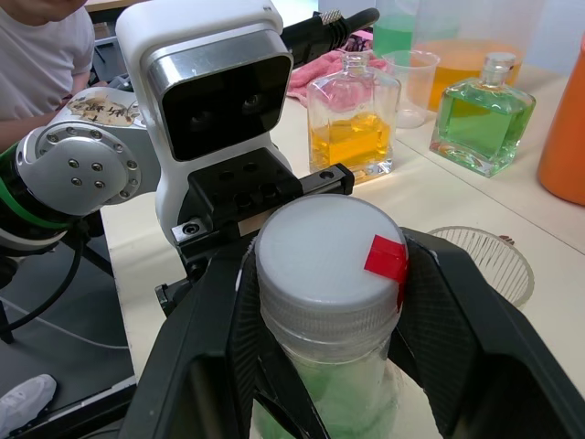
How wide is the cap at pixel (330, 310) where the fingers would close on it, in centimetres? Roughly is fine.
Best guess: 3 cm.
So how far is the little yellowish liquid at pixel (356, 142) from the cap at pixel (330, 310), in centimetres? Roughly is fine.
Looks like 34 cm.
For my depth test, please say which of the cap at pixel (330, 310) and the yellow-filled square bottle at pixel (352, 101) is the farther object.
The yellow-filled square bottle is the more distant one.
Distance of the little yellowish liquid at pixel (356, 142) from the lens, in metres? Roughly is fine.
About 0.40 m from the camera.
